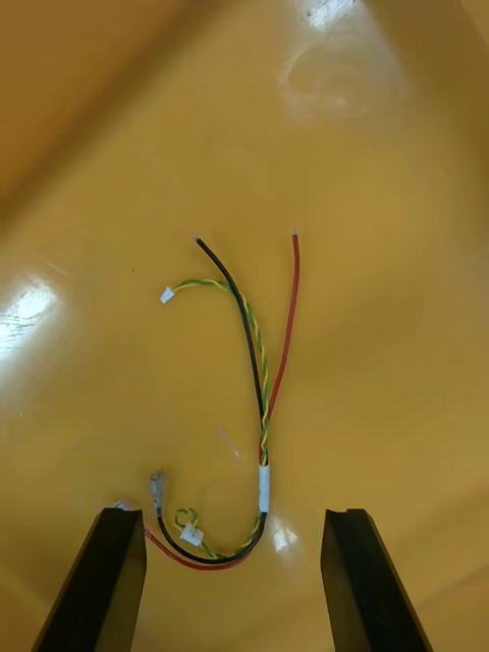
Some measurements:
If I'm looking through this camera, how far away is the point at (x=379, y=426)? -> 6.9 inches.
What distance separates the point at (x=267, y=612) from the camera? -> 8.0 inches.
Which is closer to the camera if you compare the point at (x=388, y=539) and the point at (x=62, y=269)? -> The point at (x=62, y=269).
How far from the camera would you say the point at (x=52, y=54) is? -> 5.2 inches.
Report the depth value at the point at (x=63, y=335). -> 6.5 inches.
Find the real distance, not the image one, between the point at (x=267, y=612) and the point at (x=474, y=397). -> 5.9 inches.
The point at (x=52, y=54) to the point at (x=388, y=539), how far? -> 9.5 inches.
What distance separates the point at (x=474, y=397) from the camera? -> 6.7 inches.
